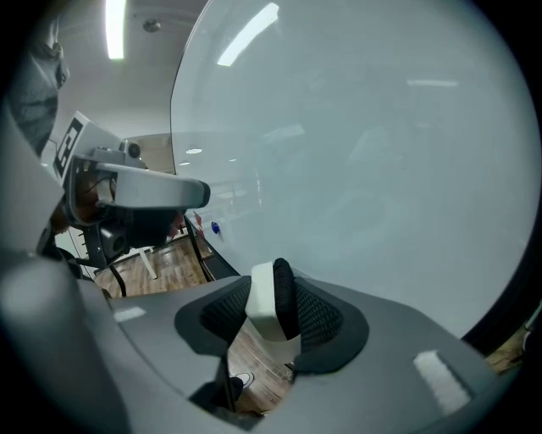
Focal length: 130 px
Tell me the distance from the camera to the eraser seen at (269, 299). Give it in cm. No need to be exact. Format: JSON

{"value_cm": 9}

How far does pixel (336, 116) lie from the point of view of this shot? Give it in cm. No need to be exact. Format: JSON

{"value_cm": 7}

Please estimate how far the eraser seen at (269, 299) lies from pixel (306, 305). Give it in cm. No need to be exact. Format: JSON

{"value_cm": 3}

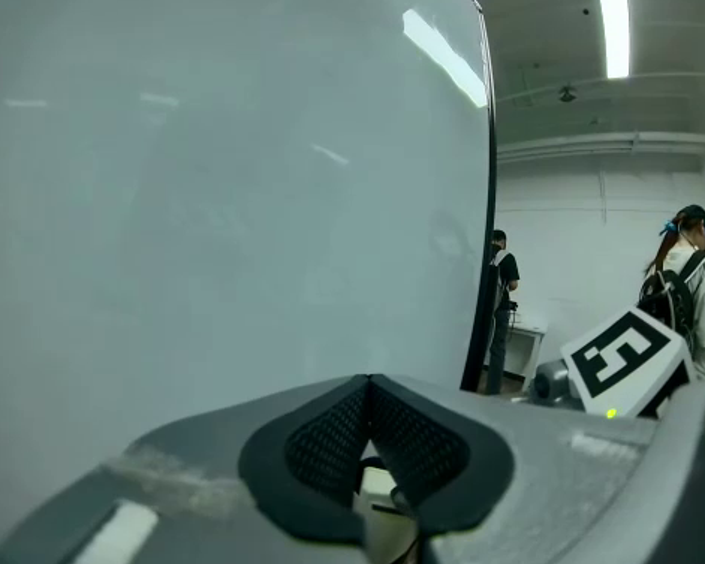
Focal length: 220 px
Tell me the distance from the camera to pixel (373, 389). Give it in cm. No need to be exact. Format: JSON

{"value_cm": 10}

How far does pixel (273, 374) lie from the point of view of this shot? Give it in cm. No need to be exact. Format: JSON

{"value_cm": 13}

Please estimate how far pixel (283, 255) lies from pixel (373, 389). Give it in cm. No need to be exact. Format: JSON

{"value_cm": 8}

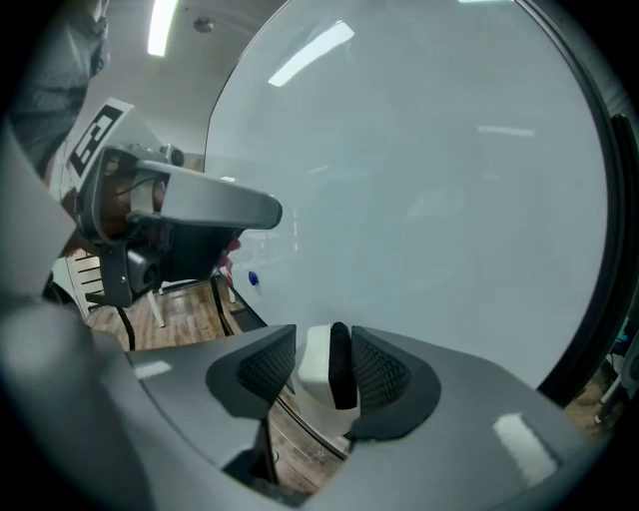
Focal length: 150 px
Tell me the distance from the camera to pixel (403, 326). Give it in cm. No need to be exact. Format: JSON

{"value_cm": 11}

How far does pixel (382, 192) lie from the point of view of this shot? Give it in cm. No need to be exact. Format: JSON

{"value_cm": 11}

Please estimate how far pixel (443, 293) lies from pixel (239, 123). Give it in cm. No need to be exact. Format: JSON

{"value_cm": 52}

